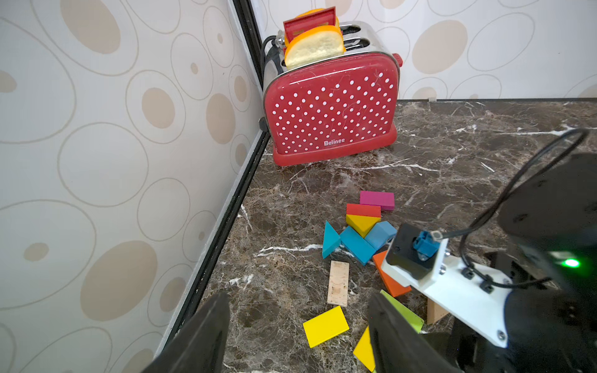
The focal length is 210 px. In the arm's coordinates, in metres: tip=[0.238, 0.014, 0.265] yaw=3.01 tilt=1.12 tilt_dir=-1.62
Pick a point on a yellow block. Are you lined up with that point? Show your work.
Yellow block: pixel (328, 325)
Going straight down, the gripper lands at: (327, 335)
Gap right in the image ≈ 0.003 m
Gap up in the image ≈ 0.011 m
Image right, in the arm's axes = (cos(yaw), sin(yaw)) = (cos(3.01), sin(3.01)) = (-0.991, 0.131)
Image up, in the arm's axes = (-sin(yaw), cos(yaw)) = (-0.131, -0.991)
Move = gap right × image right + gap up × image up = 0.003 × (-0.991, 0.131) + 0.011 × (-0.131, -0.991) = (-0.004, -0.011) m
New position = tip + move = (0.238, 0.014) + (-0.004, -0.011) = (0.234, 0.003) m
Distance to move = √((-0.004)² + (-0.011)²) = 0.012 m
Lined up (within 0.02 m)? 0.012 < 0.02, so yes
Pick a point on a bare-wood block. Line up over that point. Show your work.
Bare-wood block: pixel (339, 268)
Going straight down, the gripper lands at: (327, 335)
Gap right in the image ≈ 0.027 m
Gap up in the image ≈ 0.084 m
Image right, in the arm's axes = (cos(yaw), sin(yaw)) = (cos(3.01), sin(3.01)) = (-0.991, 0.131)
Image up, in the arm's axes = (-sin(yaw), cos(yaw)) = (-0.131, -0.991)
Move = gap right × image right + gap up × image up = 0.027 × (-0.991, 0.131) + 0.084 × (-0.131, -0.991) = (-0.038, -0.080) m
New position = tip + move = (0.238, 0.014) + (-0.038, -0.080) = (0.200, -0.066) m
Distance to move = √((-0.038)² + (-0.080)²) = 0.089 m
Lined up to begin with (within 0.02 m)? 0.089 ≥ 0.02, so no
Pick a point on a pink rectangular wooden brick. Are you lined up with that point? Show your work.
Pink rectangular wooden brick: pixel (378, 198)
Going straight down, the gripper lands at: (327, 335)
Gap right in the image ≈ 0.113 m
Gap up in the image ≈ 0.198 m
Image right, in the arm's axes = (cos(yaw), sin(yaw)) = (cos(3.01), sin(3.01)) = (-0.991, 0.131)
Image up, in the arm's axes = (-sin(yaw), cos(yaw)) = (-0.131, -0.991)
Move = gap right × image right + gap up × image up = 0.113 × (-0.991, 0.131) + 0.198 × (-0.131, -0.991) = (-0.138, -0.181) m
New position = tip + move = (0.238, 0.014) + (-0.138, -0.181) = (0.100, -0.167) m
Distance to move = √((-0.138)² + (-0.181)²) = 0.228 m
Lined up (within 0.02 m)? 0.228 ≥ 0.02, so no
